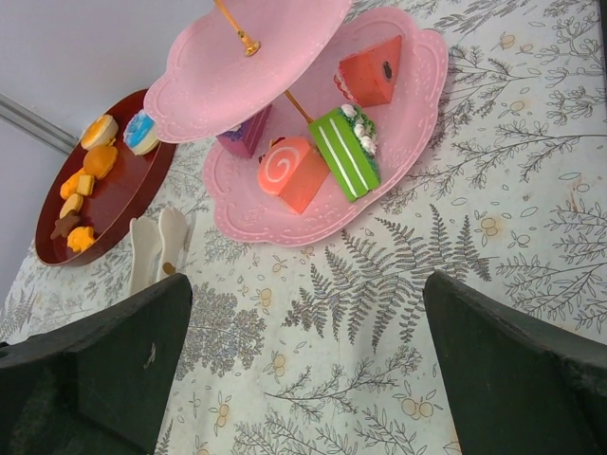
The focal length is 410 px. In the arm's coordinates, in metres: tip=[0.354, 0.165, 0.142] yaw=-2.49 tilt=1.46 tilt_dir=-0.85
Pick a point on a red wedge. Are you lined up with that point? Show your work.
Red wedge: pixel (373, 68)
Going straight down, the gripper lands at: (436, 363)
Gap right in the picture ≈ 0.002 m
Gap up in the picture ≈ 0.229 m
Picture right, in the arm's axes = (cos(yaw), sin(yaw)) = (cos(-2.49), sin(-2.49)) = (-0.795, -0.606)
Picture up, in the arm's axes = (-sin(yaw), cos(yaw)) = (0.606, -0.795)
Move = gap right · picture right + gap up · picture up = 0.002 · (-0.795, -0.606) + 0.229 · (0.606, -0.795) = (0.137, -0.183) m
Target = tip + move = (0.354, 0.165) + (0.137, -0.183) = (0.491, -0.018) m
Length of the move = √(0.137² + (-0.183)²) = 0.229 m
Lined up (within 0.02 m)? 0.229 ≥ 0.02, so no
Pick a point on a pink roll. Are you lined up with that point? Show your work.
Pink roll: pixel (290, 174)
Going straight down, the gripper lands at: (436, 363)
Gap right in the picture ≈ -0.081 m
Gap up in the picture ≈ 0.155 m
Picture right, in the arm's axes = (cos(yaw), sin(yaw)) = (cos(-2.49), sin(-2.49)) = (-0.795, -0.606)
Picture up, in the arm's axes = (-sin(yaw), cos(yaw)) = (0.606, -0.795)
Move = gap right · picture right + gap up · picture up = -0.081 · (-0.795, -0.606) + 0.155 · (0.606, -0.795) = (0.158, -0.074) m
Target = tip + move = (0.354, 0.165) + (0.158, -0.074) = (0.512, 0.091) m
Length of the move = √(0.158² + (-0.074)²) = 0.174 m
Lined up (within 0.02 m)? 0.174 ≥ 0.02, so no
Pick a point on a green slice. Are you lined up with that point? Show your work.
Green slice: pixel (344, 149)
Going straight down, the gripper lands at: (436, 363)
Gap right in the picture ≈ -0.032 m
Gap up in the picture ≈ 0.160 m
Picture right, in the arm's axes = (cos(yaw), sin(yaw)) = (cos(-2.49), sin(-2.49)) = (-0.795, -0.606)
Picture up, in the arm's axes = (-sin(yaw), cos(yaw)) = (0.606, -0.795)
Move = gap right · picture right + gap up · picture up = -0.032 · (-0.795, -0.606) + 0.160 · (0.606, -0.795) = (0.122, -0.108) m
Target = tip + move = (0.354, 0.165) + (0.122, -0.108) = (0.476, 0.057) m
Length of the move = √(0.122² + (-0.108)²) = 0.163 m
Lined up (within 0.02 m)? 0.163 ≥ 0.02, so no
